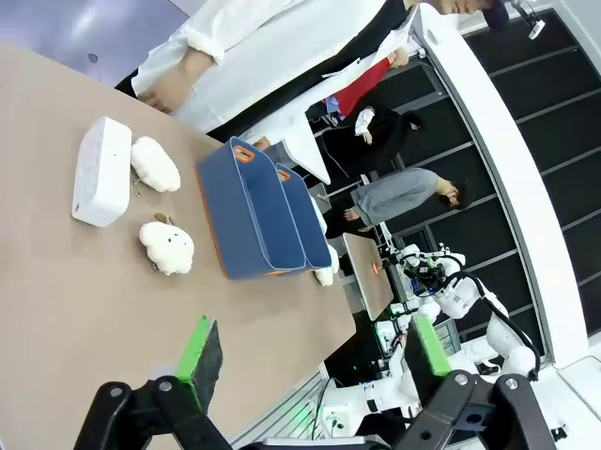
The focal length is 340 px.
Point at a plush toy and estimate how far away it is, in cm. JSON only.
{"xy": [170, 246], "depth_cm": 45.2}
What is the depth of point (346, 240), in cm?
226.2
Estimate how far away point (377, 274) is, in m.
2.82
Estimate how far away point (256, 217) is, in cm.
80.0
